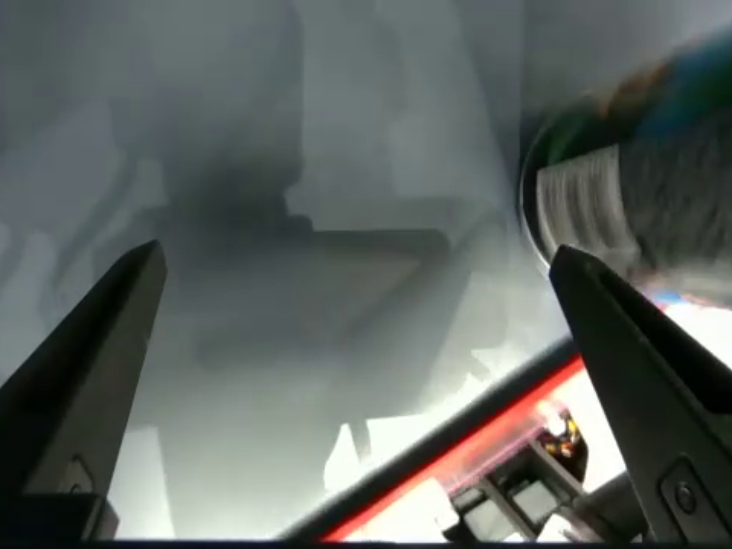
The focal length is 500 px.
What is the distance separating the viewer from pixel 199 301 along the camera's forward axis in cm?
14.5

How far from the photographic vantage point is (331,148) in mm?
151

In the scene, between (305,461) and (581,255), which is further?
(305,461)

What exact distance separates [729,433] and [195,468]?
0.127 meters

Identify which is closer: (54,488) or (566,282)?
(54,488)

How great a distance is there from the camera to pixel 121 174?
14.1cm

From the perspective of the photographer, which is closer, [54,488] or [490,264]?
[54,488]

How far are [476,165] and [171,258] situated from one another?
0.317 feet

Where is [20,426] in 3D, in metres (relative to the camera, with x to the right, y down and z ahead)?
(-0.051, 0.022, 0.070)

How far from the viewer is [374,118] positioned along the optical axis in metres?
0.153

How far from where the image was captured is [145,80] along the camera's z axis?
142 mm

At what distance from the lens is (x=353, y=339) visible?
15.2cm

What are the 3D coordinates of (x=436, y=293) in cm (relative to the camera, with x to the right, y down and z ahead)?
(2.1, 0.6, 15.6)

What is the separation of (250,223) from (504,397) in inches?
3.75

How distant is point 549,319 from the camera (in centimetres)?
16.2

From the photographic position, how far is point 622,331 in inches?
3.94
